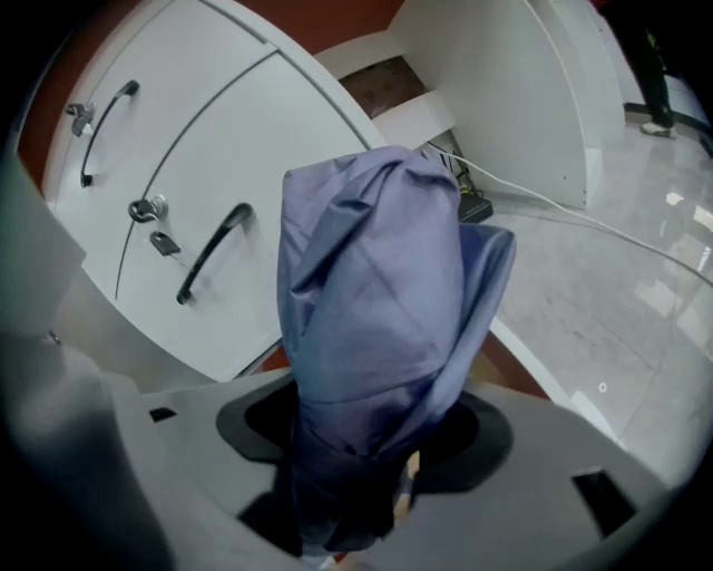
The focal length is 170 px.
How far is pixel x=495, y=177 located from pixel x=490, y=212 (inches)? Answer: 4.3in
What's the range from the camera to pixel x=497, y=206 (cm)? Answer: 43.9cm
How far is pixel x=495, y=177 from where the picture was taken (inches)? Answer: 14.6in
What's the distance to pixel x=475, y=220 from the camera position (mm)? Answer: 446mm
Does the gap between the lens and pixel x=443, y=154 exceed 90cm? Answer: no
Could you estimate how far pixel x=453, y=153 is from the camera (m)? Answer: 0.506m
